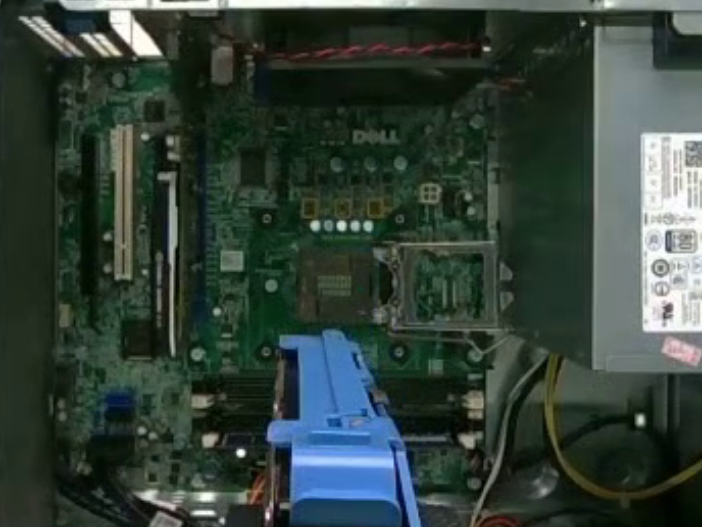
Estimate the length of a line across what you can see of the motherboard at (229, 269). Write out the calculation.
Real size ≈ 24.5 cm
Edges: (58, 266), (499, 274)
Apparent size = √((499 - 58)² + (274 - 266)²) = 441 px
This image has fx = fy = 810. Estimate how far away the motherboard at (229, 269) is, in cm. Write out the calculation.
Depth = focal length × real size / apparent size = 810 × 24.5 / 441 = 45.0 cm
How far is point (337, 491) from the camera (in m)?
0.129
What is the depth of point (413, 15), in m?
0.307
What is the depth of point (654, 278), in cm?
31.5
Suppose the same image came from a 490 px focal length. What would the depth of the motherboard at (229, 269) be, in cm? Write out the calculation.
Depth = focal length × real size / apparent size = 490 × 24.5 / 441 = 27.2 cm
